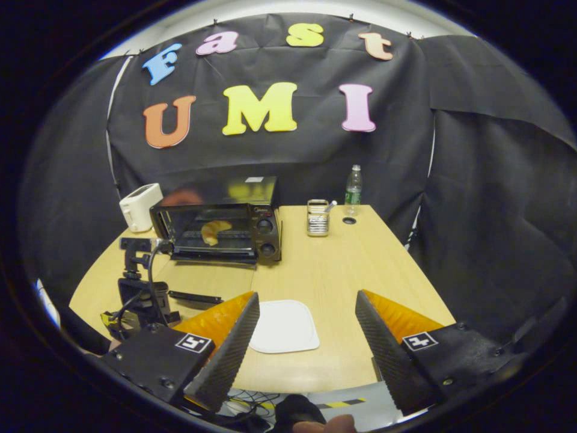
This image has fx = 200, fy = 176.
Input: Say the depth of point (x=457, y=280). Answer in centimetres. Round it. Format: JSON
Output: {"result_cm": 65}
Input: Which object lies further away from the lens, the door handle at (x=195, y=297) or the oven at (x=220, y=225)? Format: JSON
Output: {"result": "oven"}
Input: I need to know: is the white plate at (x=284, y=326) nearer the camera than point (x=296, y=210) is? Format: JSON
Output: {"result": true}
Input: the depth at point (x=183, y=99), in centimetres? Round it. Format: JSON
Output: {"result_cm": 68}
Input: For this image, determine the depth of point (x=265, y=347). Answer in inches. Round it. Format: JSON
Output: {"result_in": 11}
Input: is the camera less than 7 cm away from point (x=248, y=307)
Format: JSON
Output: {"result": false}
